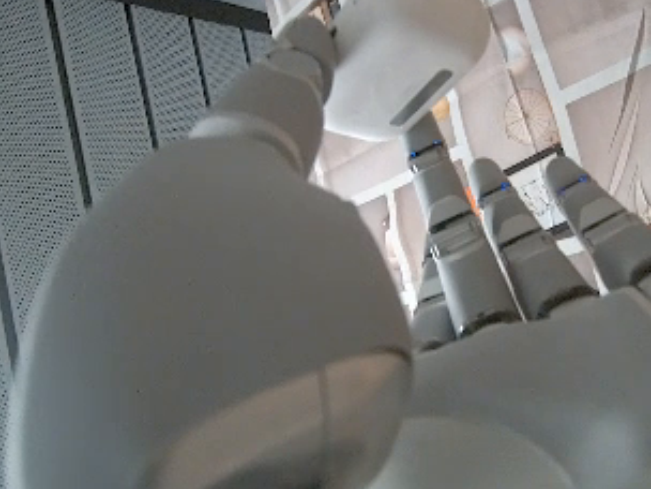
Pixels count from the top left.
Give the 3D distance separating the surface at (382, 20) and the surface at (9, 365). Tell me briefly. Roughly 131.8 cm.
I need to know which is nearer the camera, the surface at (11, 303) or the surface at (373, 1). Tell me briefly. The surface at (373, 1), I think.
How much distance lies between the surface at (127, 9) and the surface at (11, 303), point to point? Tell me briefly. 80.0 cm
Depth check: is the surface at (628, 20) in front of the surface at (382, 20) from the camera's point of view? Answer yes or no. no
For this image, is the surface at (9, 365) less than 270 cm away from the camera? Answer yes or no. yes
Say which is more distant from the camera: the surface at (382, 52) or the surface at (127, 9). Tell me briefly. I think the surface at (127, 9).
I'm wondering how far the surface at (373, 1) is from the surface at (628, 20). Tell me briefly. About 53.0 cm, straight-line.
